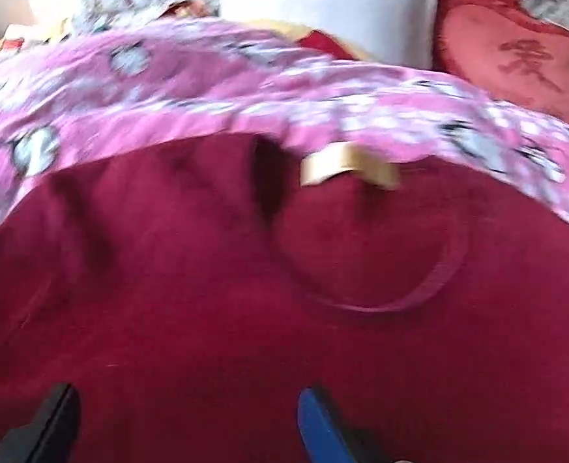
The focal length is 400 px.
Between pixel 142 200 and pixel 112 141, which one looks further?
pixel 112 141

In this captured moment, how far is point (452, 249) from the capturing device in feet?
0.545

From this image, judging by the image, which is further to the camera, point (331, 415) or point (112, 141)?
point (112, 141)

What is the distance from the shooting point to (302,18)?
61.0cm

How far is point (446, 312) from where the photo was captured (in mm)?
153

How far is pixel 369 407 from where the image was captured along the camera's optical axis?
0.446 feet

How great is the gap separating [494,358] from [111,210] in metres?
0.190

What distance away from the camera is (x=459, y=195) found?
187 mm

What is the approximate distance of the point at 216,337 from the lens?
161mm

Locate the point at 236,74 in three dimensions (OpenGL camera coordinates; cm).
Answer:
(-3.6, 14.1, -33.8)

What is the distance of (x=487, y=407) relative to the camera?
0.130 m

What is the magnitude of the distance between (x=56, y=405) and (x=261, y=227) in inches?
4.85

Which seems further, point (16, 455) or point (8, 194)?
point (8, 194)

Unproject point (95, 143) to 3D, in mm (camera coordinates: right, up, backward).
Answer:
(-110, 56, -218)

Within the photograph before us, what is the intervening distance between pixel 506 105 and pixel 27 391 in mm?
495

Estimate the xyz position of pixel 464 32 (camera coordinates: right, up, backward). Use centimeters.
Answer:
(35.4, 37.2, -63.0)

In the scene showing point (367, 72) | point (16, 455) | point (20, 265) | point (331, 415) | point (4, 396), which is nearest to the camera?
point (16, 455)

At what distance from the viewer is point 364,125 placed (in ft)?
0.816

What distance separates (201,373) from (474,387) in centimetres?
11.0

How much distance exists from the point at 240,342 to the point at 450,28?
73.3cm

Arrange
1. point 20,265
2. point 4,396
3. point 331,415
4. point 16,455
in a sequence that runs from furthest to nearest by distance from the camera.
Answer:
point 20,265, point 4,396, point 331,415, point 16,455

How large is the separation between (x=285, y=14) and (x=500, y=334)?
63.1 centimetres

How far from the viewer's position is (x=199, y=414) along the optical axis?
0.457 feet
